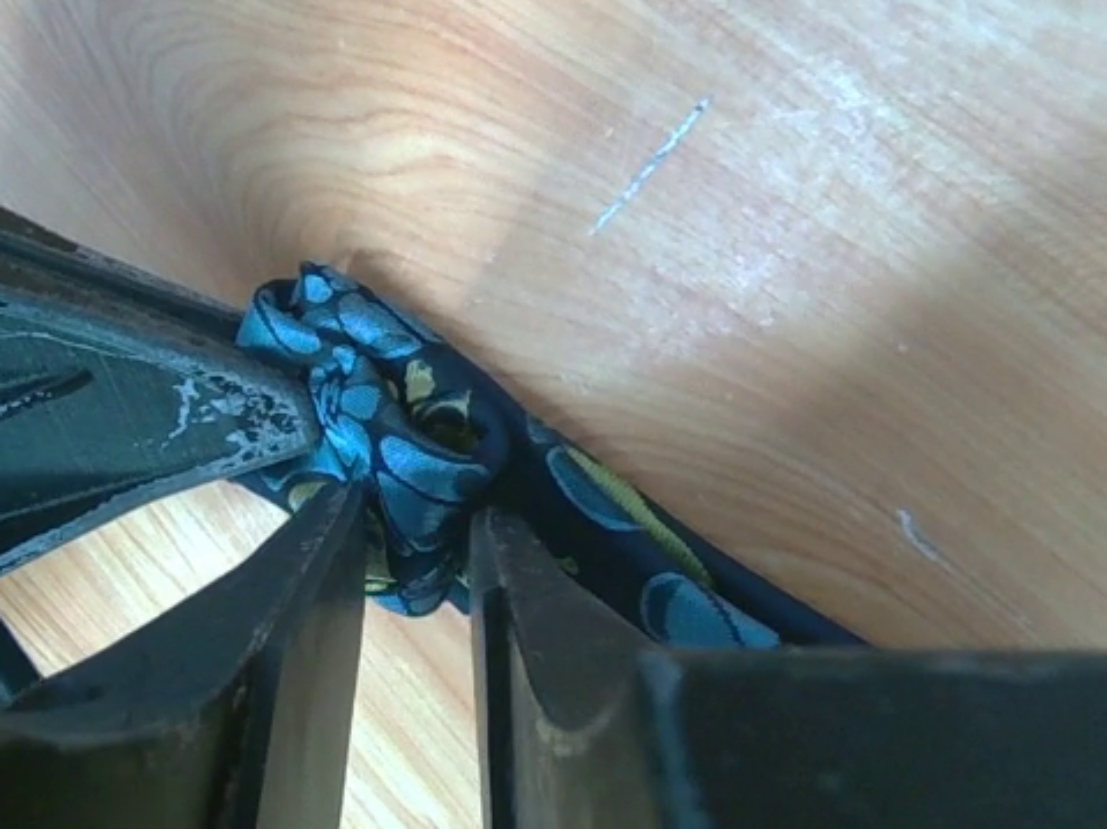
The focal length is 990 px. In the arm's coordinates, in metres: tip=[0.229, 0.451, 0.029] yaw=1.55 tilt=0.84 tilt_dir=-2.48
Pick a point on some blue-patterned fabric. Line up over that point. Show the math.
Blue-patterned fabric: pixel (375, 407)
Going straight down, the gripper lands at: (414, 506)
Offset right in the image ≈ -0.005 m
Offset up in the image ≈ 0.015 m
Image right, in the arm's axes = (cos(yaw), sin(yaw)) = (cos(1.55), sin(1.55)) = (0.021, 1.000)
Image up, in the arm's axes = (-sin(yaw), cos(yaw)) = (-1.000, 0.021)
Move = offset right · image right + offset up · image up = -0.005 · (0.021, 1.000) + 0.015 · (-1.000, 0.021) = (-0.015, -0.005) m
Target = tip + move = (0.229, 0.451) + (-0.015, -0.005) = (0.214, 0.446) m
Distance to move = √((-0.015)² + (-0.005)²) = 0.016 m
Lined up to begin with (within 0.02 m)? 0.016 < 0.02, so yes
